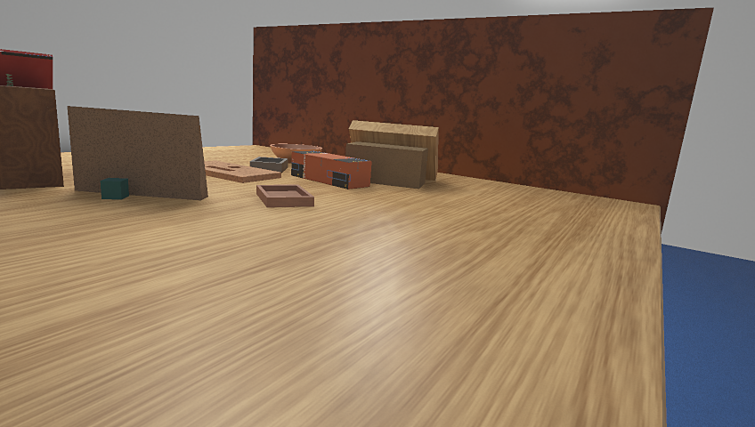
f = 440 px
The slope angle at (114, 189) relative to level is 90°.
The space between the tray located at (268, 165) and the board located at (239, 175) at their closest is 6 millimetres.
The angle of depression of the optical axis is 13°.
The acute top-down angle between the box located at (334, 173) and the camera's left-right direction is 41°.
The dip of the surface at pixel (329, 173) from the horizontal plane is 90°.
